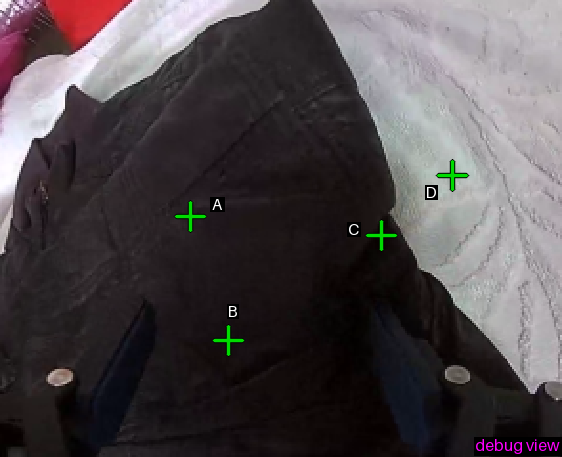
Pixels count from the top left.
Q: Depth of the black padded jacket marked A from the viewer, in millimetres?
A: It's roughly 138 mm from the lens.
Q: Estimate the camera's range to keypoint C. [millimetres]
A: 108 mm from the camera.
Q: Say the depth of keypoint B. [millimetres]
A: It's about 114 mm away.
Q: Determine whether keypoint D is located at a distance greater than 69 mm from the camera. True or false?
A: true
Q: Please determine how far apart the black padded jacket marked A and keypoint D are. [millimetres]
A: Just about 102 mm.
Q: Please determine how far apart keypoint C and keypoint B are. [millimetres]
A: Close to 59 mm.
